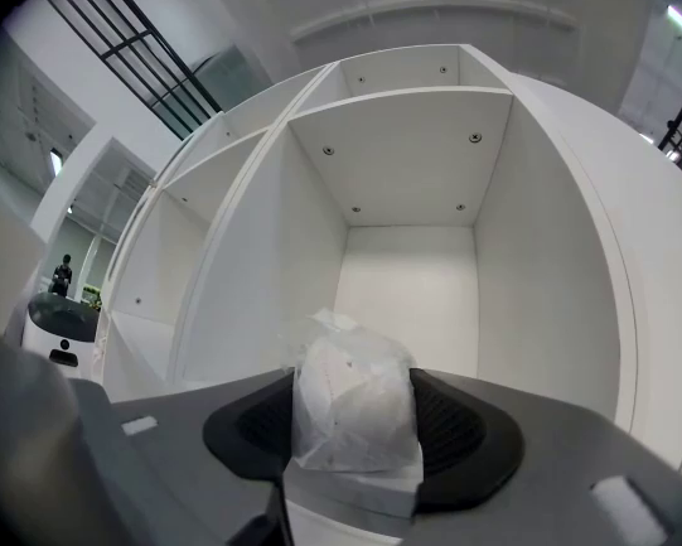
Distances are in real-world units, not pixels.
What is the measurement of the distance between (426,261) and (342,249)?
0.17 m

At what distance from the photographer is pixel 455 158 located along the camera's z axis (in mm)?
198

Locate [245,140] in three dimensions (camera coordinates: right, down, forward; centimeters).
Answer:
(-14.9, -19.8, 24.1)

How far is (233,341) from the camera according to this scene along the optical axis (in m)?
0.16

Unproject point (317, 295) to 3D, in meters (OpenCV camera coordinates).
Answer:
(-0.039, 0.037, 0.306)

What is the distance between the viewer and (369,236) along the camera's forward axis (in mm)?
387

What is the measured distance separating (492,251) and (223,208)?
0.33m

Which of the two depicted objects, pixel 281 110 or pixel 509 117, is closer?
pixel 509 117

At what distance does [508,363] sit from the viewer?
141 mm

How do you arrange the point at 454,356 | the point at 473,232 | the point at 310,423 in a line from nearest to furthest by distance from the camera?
the point at 310,423 → the point at 454,356 → the point at 473,232

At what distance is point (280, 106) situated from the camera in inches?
17.18

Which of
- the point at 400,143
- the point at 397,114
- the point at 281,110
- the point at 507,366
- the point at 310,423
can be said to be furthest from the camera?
the point at 281,110

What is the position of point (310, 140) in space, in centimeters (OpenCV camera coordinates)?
(-4.4, -17.8, 22.6)

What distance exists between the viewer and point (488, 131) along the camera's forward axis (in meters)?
0.15

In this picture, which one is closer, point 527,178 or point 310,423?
point 310,423

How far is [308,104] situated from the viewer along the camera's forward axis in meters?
0.23

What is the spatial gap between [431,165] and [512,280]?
0.18m

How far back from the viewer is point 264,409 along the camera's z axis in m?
0.06

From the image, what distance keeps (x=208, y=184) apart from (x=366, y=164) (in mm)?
337

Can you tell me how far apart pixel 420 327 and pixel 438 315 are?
3.5cm

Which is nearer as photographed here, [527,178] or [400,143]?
[527,178]

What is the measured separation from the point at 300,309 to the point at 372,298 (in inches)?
5.36

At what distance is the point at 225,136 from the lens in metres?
0.50
